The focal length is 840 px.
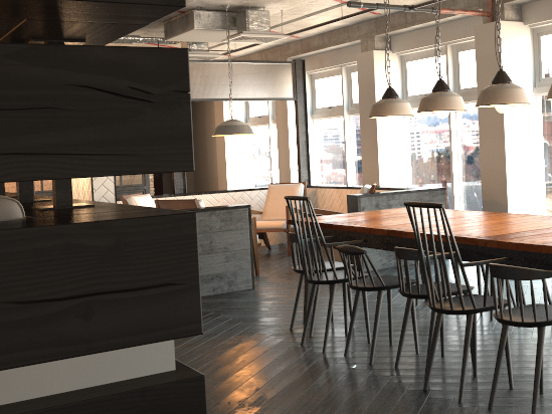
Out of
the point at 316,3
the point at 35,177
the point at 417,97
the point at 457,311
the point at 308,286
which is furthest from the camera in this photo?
the point at 417,97

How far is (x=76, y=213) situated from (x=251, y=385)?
291 cm

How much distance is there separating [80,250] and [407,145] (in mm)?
10099

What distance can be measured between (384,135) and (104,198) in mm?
4165

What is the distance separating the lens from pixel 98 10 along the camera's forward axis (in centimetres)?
206

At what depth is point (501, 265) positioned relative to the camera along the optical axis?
3.89 meters

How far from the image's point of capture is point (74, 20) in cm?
221

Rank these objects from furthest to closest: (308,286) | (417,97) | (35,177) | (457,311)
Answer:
(417,97) > (308,286) > (457,311) > (35,177)

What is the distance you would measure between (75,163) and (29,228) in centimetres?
16

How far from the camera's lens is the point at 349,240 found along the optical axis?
6.00m

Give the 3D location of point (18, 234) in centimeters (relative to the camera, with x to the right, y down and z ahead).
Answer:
(-52, 5, 191)

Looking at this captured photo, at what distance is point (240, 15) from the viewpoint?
34.0 feet

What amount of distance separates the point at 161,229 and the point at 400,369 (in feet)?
10.7

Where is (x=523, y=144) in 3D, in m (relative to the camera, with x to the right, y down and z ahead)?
(2.77, -0.70, 9.10)

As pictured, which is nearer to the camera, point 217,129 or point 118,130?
point 118,130

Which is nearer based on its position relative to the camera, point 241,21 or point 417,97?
point 241,21

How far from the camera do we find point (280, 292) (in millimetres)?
8108

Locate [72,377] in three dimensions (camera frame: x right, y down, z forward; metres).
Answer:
(-0.43, 0.37, 2.02)

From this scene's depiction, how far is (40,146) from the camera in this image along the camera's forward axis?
1915 millimetres

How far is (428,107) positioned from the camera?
5.64 m

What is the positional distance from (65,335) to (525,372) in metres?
3.34

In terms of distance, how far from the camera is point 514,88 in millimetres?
5011

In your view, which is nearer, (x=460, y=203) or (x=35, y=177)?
(x=35, y=177)
